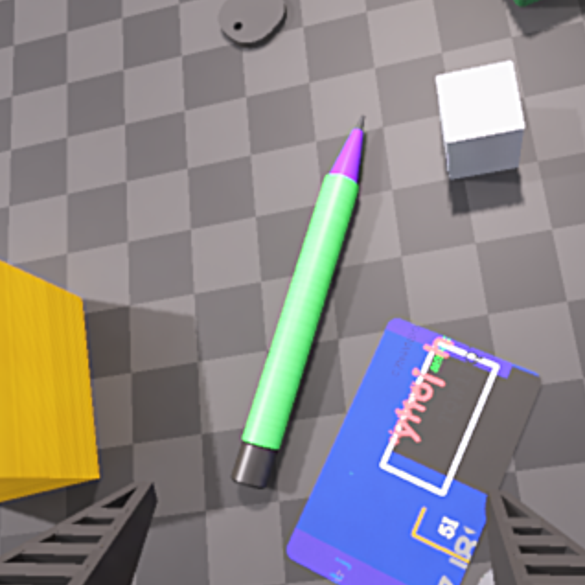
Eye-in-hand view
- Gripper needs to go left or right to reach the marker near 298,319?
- Left for the marker near 298,319.
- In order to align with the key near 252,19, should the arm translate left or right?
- From what I can see, left.
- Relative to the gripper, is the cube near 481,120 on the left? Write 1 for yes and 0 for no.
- 0
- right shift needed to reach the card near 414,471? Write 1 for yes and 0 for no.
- 1
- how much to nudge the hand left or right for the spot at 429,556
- Estimate: 1.0 inches right.
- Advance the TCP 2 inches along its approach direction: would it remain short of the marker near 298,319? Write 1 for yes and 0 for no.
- 1
